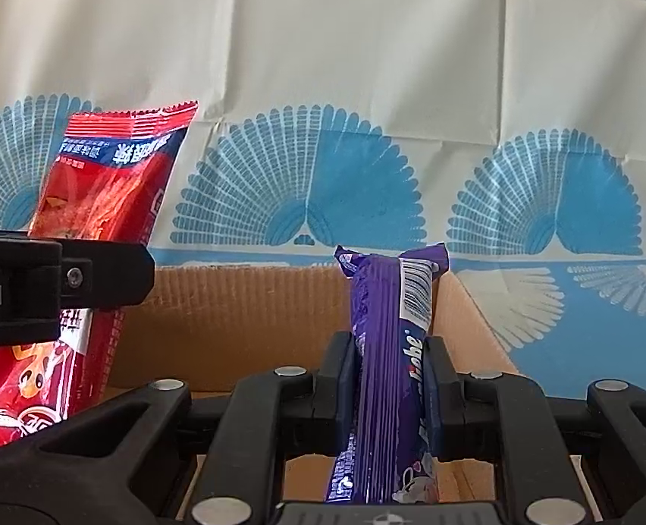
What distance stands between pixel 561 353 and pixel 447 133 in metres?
0.28

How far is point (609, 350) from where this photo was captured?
0.49 metres

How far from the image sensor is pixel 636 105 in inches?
24.74

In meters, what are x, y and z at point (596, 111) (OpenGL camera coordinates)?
(0.337, 0.185, -0.627)

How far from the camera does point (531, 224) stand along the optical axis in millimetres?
640

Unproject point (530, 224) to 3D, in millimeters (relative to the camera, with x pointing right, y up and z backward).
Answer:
(245, 43, -640)

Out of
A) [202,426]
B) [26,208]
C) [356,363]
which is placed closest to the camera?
[202,426]

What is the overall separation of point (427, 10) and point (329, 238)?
28.3 cm

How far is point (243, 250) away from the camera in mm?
607

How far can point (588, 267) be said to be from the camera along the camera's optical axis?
0.63m

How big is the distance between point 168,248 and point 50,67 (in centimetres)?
25.1

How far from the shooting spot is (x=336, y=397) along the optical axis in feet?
0.33

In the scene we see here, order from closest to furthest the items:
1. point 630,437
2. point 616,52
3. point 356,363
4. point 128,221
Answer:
1. point 630,437
2. point 356,363
3. point 128,221
4. point 616,52

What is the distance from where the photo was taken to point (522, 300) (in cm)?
57.5

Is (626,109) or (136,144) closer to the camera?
(136,144)

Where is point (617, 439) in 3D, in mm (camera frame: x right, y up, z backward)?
(42, -27, -71)

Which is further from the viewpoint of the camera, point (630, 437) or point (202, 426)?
point (202, 426)

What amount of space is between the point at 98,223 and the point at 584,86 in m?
0.63

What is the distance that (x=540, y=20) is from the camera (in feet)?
1.98

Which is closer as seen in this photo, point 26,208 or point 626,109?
point 26,208

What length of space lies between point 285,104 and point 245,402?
542 mm

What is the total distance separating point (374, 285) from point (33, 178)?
0.54 meters

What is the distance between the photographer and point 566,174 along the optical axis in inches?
25.01
